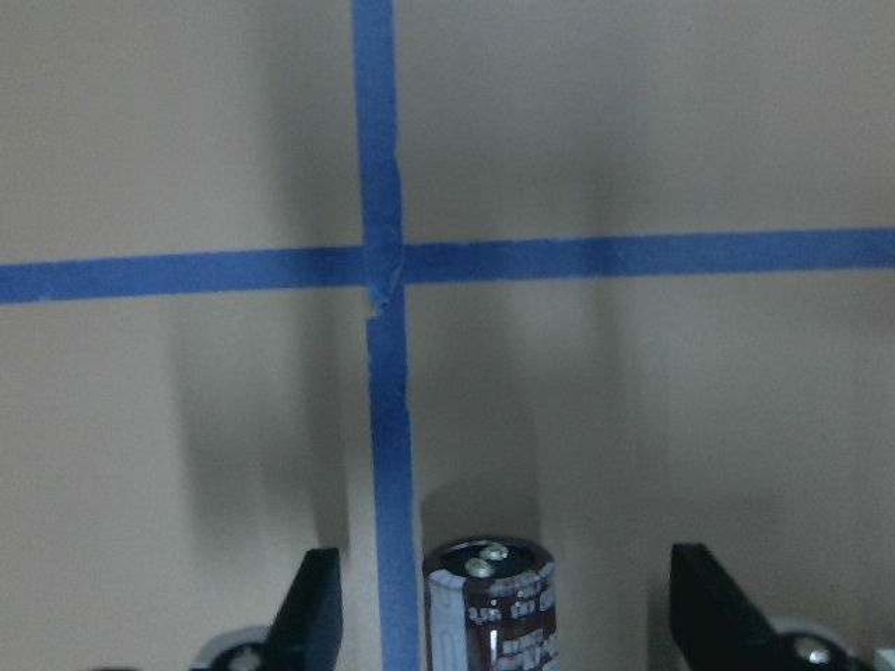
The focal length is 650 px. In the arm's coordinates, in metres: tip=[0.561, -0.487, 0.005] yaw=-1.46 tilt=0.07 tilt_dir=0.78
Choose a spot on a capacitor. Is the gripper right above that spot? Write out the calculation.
Capacitor: at (490, 586)
Spot straight below the gripper: (501, 569)
Gap right in the image ≈ -0.004 m
Gap up in the image ≈ 0.004 m
Image right, in the arm's axes = (cos(yaw), sin(yaw)) = (cos(-1.46), sin(-1.46)) = (0.111, -0.994)
Image up, in the arm's axes = (-sin(yaw), cos(yaw)) = (0.994, 0.111)
Move = gap right * image right + gap up * image up = -0.004 * (0.111, -0.994) + 0.004 * (0.994, 0.111) = (0.004, 0.004) m
Target = tip + move = (0.561, -0.487) + (0.004, 0.004) = (0.565, -0.483) m
Length of the move = sqrt(0.004^2 + 0.004^2) = 0.006 m
Lined up (within 0.02 m)? 0.006 < 0.02, so yes
